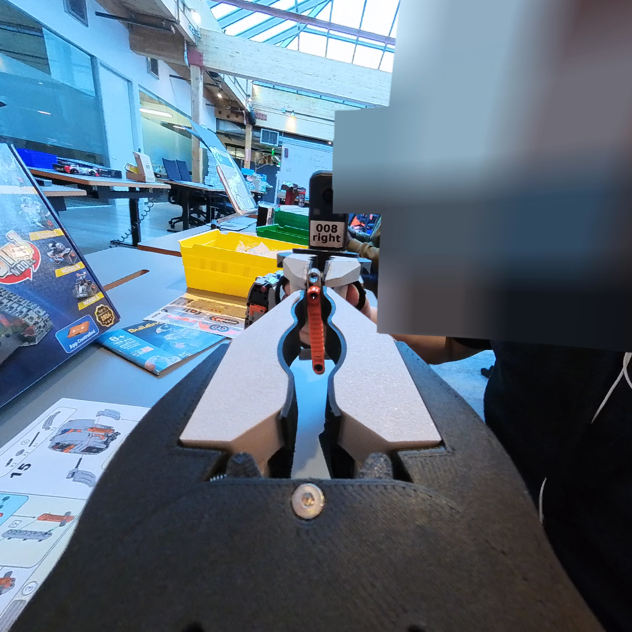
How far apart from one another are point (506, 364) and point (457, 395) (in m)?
0.271

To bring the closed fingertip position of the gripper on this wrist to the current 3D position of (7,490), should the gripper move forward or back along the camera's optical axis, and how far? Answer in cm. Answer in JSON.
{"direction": "forward", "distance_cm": 4.1}

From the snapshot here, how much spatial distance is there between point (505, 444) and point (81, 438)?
16.30 inches

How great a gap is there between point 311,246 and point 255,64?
663.0 centimetres

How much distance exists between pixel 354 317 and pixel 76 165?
297.8 centimetres

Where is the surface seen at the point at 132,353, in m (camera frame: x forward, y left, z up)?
(0.349, 0.242, -0.049)

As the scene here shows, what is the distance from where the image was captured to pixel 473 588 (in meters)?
0.040

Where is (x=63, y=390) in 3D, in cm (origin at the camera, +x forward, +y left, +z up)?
(28.4, 27.1, -8.0)

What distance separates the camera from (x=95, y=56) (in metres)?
4.229

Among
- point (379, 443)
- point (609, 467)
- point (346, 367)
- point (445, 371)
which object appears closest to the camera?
point (379, 443)

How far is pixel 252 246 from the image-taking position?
2.369ft

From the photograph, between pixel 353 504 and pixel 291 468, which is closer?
pixel 353 504

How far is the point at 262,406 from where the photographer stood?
0.239ft

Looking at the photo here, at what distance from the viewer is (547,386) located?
0.240m

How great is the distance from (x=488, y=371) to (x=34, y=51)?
6666 millimetres

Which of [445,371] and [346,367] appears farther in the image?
[445,371]

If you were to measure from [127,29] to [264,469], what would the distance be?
25.125 feet

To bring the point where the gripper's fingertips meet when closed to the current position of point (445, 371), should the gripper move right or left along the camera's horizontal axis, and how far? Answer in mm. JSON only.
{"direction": "right", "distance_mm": 887}

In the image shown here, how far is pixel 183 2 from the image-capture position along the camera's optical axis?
423.4cm

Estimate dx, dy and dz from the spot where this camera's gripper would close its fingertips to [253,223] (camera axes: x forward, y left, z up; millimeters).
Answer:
(1523, 396, 567)

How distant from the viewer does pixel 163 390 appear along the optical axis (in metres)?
0.308

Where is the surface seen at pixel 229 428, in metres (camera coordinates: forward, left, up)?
(0.067, 0.022, -0.029)

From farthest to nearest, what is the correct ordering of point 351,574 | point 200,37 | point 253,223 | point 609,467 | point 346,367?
point 200,37 > point 253,223 > point 609,467 > point 346,367 > point 351,574

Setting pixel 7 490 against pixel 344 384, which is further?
pixel 7 490

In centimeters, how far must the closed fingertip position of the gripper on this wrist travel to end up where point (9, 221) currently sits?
34.2

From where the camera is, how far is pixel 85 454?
227 millimetres

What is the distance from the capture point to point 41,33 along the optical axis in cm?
363.3
